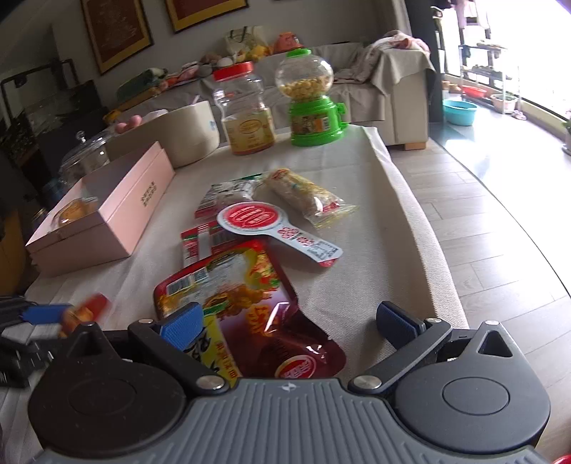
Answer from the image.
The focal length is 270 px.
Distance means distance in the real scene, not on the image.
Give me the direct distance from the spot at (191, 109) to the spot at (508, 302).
97.6 centimeters

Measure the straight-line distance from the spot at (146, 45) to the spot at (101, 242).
253.4 centimeters

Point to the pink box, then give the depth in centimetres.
(107, 221), 23.6 centimeters

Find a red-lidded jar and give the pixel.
(246, 114)

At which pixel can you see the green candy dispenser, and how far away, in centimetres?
(311, 104), 35.0 centimeters

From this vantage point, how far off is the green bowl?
no green bowl visible

